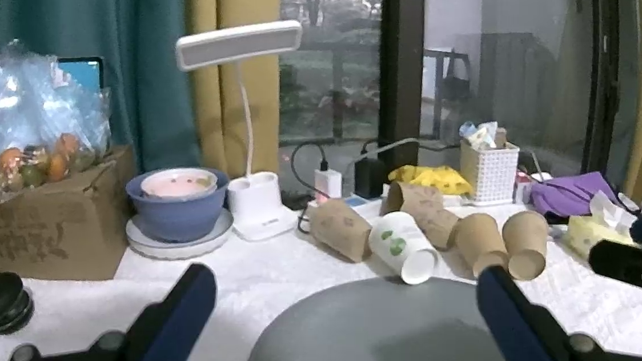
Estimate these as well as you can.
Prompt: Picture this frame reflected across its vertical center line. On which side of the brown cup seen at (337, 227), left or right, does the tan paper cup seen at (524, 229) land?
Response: left

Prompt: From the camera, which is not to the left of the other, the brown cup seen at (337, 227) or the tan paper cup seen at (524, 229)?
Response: the tan paper cup

